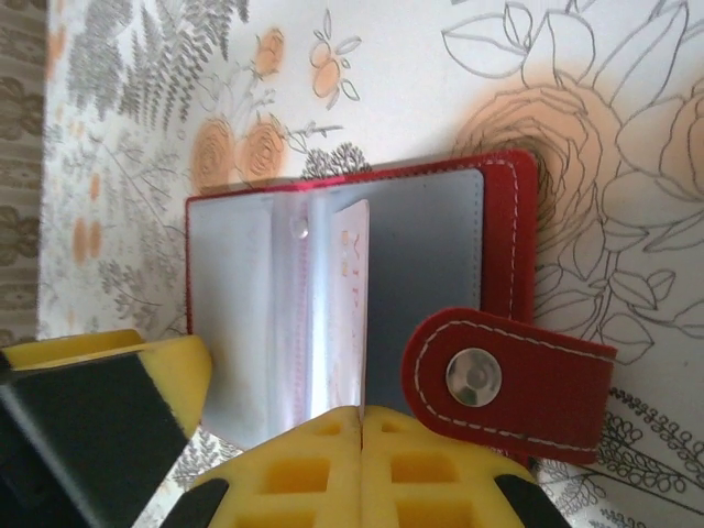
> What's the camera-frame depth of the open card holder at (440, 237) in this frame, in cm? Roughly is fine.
11 cm from the camera.
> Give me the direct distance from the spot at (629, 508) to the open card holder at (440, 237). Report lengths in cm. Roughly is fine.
Around 7 cm, point to point.
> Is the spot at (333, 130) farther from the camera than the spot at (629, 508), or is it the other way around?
It's the spot at (333, 130).
